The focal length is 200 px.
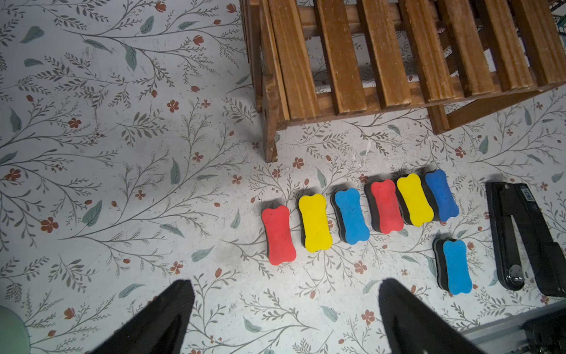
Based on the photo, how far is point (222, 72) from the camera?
0.985 feet

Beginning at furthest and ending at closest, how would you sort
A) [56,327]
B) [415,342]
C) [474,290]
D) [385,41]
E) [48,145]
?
[474,290]
[48,145]
[56,327]
[385,41]
[415,342]

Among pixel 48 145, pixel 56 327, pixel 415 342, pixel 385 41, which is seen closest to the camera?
pixel 415 342

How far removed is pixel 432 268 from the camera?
0.979 feet

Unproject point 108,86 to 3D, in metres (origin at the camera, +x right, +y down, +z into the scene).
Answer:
(-0.246, -0.119, 0.279)

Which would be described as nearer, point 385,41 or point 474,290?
point 385,41

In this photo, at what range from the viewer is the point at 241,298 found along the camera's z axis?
263mm

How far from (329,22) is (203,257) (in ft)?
0.915

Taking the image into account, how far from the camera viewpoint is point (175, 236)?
0.263m

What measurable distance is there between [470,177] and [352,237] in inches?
9.23

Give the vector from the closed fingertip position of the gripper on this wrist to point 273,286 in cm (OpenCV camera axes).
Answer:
(-1.3, 8.9, 17.4)

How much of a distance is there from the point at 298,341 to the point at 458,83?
0.327 meters

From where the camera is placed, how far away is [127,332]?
0.207 feet

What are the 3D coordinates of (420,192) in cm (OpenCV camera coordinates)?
(20.3, 2.1, 29.1)

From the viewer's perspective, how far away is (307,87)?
0.148 meters

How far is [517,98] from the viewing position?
0.226 metres

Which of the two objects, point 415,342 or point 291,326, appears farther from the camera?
point 291,326

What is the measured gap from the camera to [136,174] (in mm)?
268

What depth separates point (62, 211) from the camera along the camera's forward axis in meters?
0.251

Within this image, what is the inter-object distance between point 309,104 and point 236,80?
0.197 metres

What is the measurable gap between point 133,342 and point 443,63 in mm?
250

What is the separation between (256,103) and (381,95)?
0.172 meters

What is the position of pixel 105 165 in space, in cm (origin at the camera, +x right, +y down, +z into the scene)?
(-23.7, -1.4, 26.5)

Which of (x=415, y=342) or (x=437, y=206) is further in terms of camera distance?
(x=437, y=206)

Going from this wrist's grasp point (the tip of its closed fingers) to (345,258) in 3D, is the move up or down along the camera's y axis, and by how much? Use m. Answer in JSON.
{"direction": "down", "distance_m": 0.060}

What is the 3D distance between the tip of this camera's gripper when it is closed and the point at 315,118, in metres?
0.113

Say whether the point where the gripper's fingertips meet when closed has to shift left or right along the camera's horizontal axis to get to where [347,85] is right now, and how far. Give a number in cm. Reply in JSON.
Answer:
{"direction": "right", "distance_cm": 5.0}
